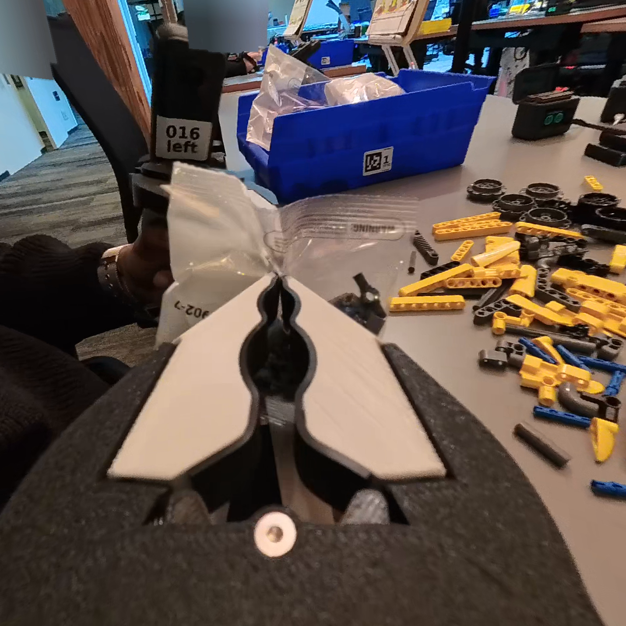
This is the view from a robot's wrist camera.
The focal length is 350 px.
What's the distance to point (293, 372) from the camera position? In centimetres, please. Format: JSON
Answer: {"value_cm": 16.1}
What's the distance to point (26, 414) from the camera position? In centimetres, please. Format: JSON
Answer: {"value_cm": 18.1}
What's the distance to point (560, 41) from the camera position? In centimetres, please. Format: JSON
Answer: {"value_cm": 206.1}
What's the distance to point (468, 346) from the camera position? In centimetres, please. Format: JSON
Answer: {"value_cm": 24.2}
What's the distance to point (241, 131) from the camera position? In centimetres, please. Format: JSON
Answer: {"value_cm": 55.7}
